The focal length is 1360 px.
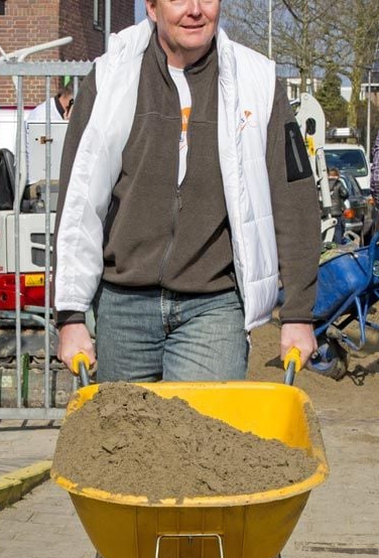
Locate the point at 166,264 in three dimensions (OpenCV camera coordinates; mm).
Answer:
(-69, -44, 4116)

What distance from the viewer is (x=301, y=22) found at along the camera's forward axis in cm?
4311

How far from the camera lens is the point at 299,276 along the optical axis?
168 inches

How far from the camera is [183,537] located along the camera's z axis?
3.46 metres

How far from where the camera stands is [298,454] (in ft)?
11.9

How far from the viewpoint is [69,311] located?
13.8 ft

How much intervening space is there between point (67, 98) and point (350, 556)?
795 cm

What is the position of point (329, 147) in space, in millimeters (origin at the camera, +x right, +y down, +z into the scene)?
(3805, -3583, 37109)

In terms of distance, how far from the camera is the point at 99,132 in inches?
161

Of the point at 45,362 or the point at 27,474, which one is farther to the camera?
the point at 45,362

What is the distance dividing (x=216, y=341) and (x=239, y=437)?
22.7 inches

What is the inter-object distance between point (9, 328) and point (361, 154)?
1110 inches

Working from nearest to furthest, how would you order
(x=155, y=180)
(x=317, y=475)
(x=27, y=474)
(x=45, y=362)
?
(x=317, y=475) < (x=155, y=180) < (x=27, y=474) < (x=45, y=362)

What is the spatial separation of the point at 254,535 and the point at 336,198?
65.3 feet

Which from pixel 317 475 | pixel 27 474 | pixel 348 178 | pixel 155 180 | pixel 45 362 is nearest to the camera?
pixel 317 475

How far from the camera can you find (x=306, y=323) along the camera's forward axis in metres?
4.25

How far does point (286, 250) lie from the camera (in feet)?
14.0

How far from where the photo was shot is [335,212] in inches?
846

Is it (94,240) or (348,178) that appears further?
(348,178)

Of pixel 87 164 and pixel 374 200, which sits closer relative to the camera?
pixel 87 164

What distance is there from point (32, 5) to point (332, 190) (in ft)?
32.9

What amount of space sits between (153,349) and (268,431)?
19.7 inches

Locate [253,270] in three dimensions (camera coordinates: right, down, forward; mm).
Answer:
(193, -26, 4104)
